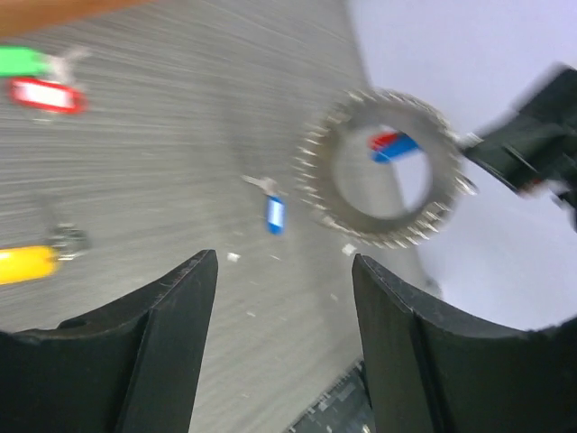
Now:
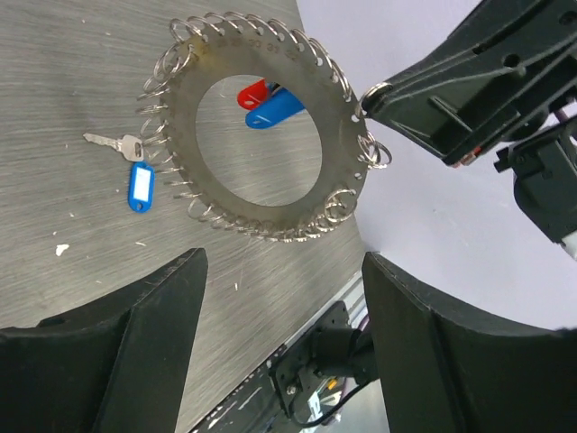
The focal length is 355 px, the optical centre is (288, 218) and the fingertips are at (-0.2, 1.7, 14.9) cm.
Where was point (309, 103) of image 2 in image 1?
[422, 143]
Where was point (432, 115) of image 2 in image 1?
[510, 163]
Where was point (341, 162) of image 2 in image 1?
[441, 186]
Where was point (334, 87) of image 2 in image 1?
[441, 134]
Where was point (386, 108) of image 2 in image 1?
[476, 152]
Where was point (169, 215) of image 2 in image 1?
[292, 237]
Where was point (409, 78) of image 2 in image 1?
[493, 135]
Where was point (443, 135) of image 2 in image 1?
[515, 175]
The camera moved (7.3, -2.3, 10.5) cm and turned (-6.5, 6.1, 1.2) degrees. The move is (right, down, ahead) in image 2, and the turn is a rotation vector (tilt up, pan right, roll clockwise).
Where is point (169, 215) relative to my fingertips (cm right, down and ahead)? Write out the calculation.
Match in image 1: (292, 237)
Lens distortion: small
Corrected for the turn = (292, 237) rotated by (6.5, -6.1, -1.2) degrees = (254, 197)
Shift in x = 254 − 169 = 85 px
Pixels from centre = 254 − 288 = -34 px
Depth = (focal length × move right − pixels from centre × move ahead) / shift = (355 × 7.3 − (-34) × 10.5) / 85 = (2591.5 − (-357)) / 85 = 2948.5 / 85 = 34.7 cm
Right of the camera = (x − centre x) × depth / focal length = (169 − 288) × 34.7 / 355 = -11.6 cm
Down from the camera = (y − centre y) × depth / focal length = (215 − 218) × 34.7 / 355 = -0.3 cm
Offset = (right, down, depth) − fingertips = (-11.6, -0.3, 34.7) − (-0.2, 1.7, 14.9) = (-11.4, -2.0, 19.8) cm
Between the fingers? no
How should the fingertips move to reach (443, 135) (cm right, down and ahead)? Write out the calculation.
Match in image 1: (515, 175)
Lens distortion: too large to triangulate
Depth ≈ 22.6 cm
Right of the camera = (x − centre x) × depth / focal length = (443 − 288) × 22.6 / 355 = 9.9 cm
Down from the camera = (y − centre y) × depth / focal length = (135 − 218) × 22.6 / 355 = -5.3 cm
Offset = (right, down, depth) − fingertips = (9.9, -5.3, 22.6) − (-0.2, 1.7, 14.9) = (10.1, -7.0, 7.7) cm
Between the fingers? no
